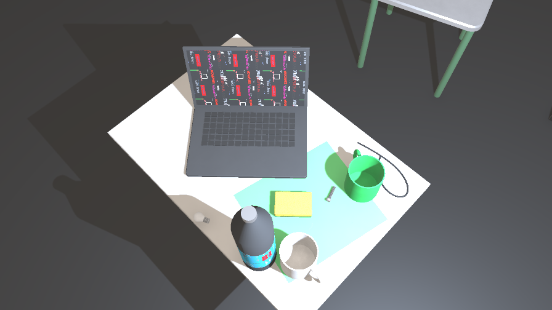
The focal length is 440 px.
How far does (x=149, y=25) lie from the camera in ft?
7.436

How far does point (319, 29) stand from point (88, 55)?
3.813 ft

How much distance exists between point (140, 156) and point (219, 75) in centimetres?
32.0

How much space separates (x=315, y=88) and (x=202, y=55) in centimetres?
97.2

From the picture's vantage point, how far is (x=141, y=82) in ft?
6.909

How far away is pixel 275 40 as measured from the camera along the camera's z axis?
2198mm

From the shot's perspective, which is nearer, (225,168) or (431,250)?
(225,168)

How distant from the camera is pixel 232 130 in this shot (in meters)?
1.259

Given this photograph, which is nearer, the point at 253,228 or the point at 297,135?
the point at 253,228

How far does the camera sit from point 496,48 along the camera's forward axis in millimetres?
2135

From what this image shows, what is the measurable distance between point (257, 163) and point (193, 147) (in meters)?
0.192

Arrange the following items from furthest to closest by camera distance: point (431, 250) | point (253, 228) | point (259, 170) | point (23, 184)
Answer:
point (23, 184) > point (431, 250) > point (259, 170) > point (253, 228)

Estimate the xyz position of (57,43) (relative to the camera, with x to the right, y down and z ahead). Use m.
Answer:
(-1.108, -0.567, 2.231)

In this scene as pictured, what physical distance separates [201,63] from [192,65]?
0.088ft

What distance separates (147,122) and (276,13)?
1.230 m

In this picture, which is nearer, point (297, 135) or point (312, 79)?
point (297, 135)

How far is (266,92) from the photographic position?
1249mm

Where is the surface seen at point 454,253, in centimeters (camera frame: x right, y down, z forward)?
(69.1, 37.9, 169.6)

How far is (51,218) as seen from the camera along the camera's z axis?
1807mm

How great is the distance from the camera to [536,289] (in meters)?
1.627

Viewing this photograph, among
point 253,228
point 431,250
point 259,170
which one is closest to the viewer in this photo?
point 253,228

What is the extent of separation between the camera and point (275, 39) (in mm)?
2200

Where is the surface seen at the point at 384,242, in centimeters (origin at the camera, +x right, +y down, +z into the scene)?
(42.6, 34.4, 172.2)
